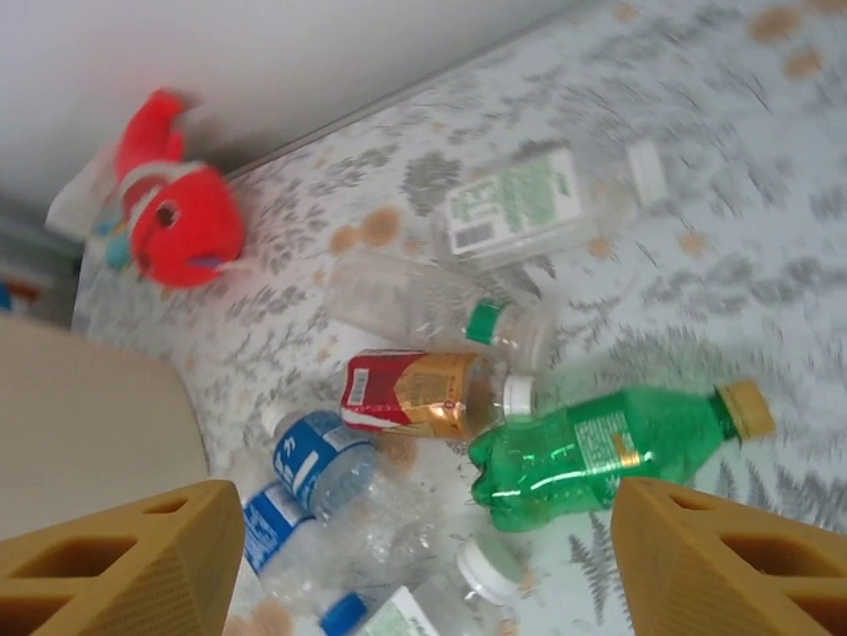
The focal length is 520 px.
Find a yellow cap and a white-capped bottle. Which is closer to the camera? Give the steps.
Yellow cap: pixel (745, 403), depth ~ 25.7 cm
White-capped bottle: pixel (418, 305), depth ~ 36.2 cm
Comparison: 25.7 < 36.2
Closer to the camera: yellow cap
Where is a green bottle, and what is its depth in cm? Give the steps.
Position in the image: (557, 464)
Edges: (473, 492), (765, 402)
Apparent size = sqrt((765 - 473)**2 + (492 - 402)**2) = 306 px
True size ~ 15.8 cm
Depth = focal length * true size / apparent size = 520 * 15.8 / 306 = 26.8 cm
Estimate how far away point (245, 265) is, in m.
0.512
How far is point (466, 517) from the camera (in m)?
0.355
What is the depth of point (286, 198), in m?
0.538
